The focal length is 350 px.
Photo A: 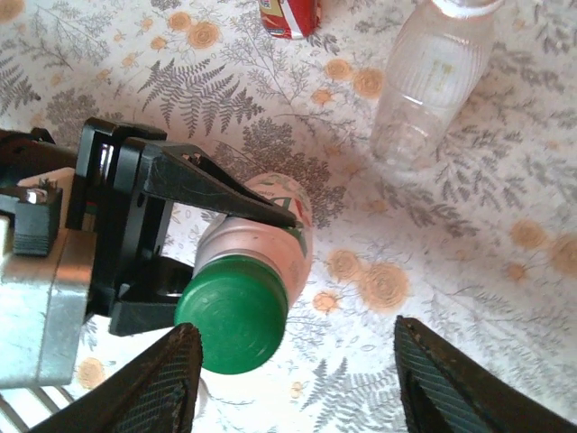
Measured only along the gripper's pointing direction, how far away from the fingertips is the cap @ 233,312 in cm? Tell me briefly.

Approximately 2.1 cm.

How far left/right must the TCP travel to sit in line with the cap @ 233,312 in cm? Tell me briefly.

2.1 cm left, more or less.

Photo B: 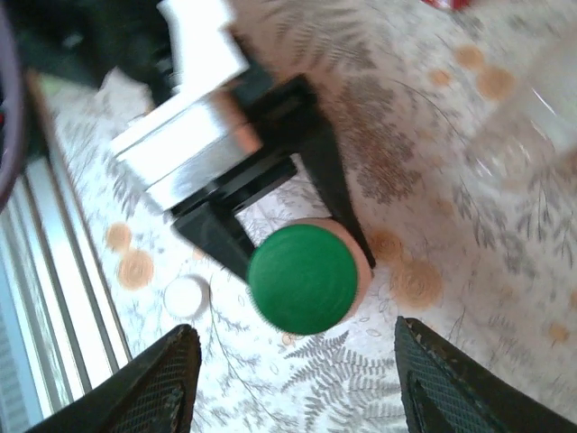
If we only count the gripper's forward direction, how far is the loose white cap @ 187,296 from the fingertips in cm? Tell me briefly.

18.5 cm in the pointing direction.

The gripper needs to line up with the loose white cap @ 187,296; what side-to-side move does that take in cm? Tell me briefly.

That's 9.7 cm left.

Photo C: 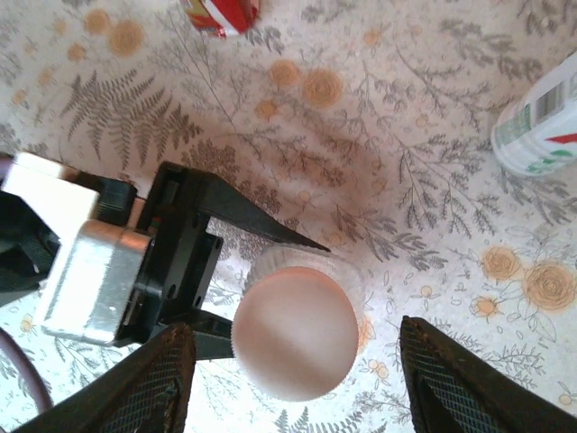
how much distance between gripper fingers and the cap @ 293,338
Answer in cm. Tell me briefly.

About 1.1 cm straight-line.

